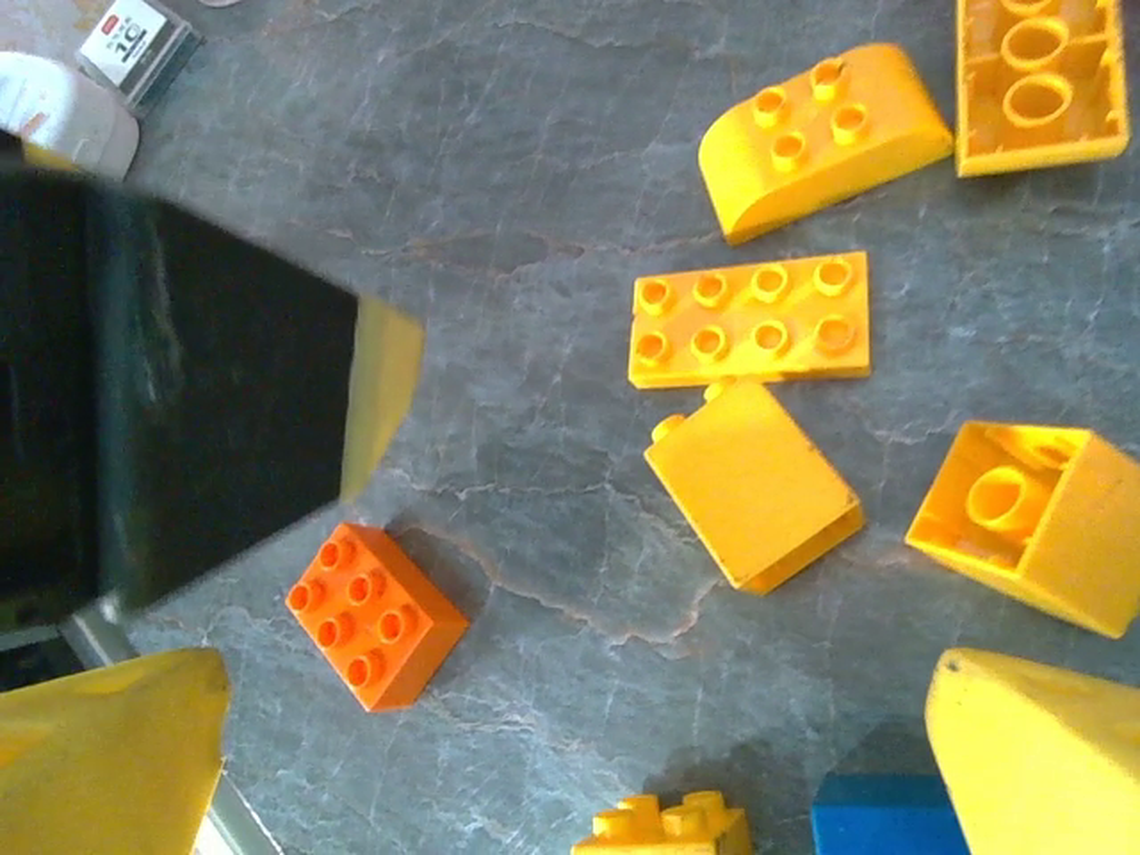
Which side should I shove the blue brick at pixel column 886, row 818 from, right or left, so it slides out of the frame across the more distant side edge?
[A] left
[B] right
[B] right
Measuring horizontal pixel position from the image's left edge, is the blue brick at pixel column 886, row 818 nearer to that edge than the orange brick at pixel column 376, row 615?
[A] no
[B] yes
[A] no
To make 'the blue brick at pixel column 886, row 818 is ___ the camera than the orange brick at pixel column 376, row 615' false, which would you put in the blank, farther from or closer to?
[A] farther from
[B] closer to
[A] farther from
Reading the picture as a north-up map, is the blue brick at pixel column 886, row 818 further north than the orange brick at pixel column 376, row 615?
[A] no
[B] yes
[A] no
If the camera were focused on the orange brick at pixel column 376, row 615, would switching to the blue brick at pixel column 886, row 818 mean focusing nearer?
[A] no
[B] yes
[B] yes
